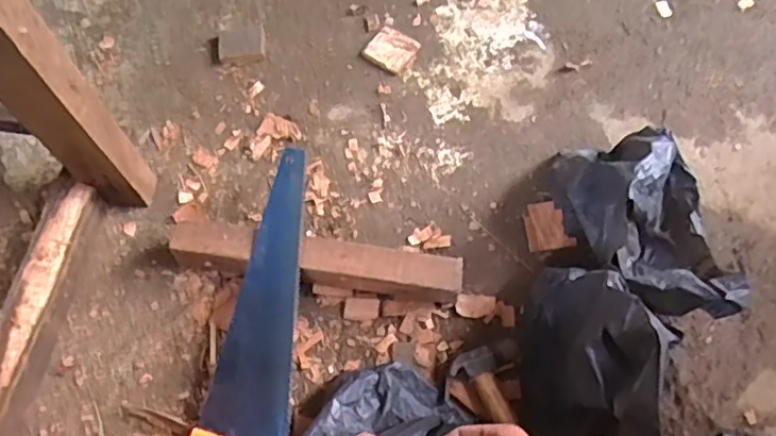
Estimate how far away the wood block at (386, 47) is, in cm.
86.1
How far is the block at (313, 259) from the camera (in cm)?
72.0
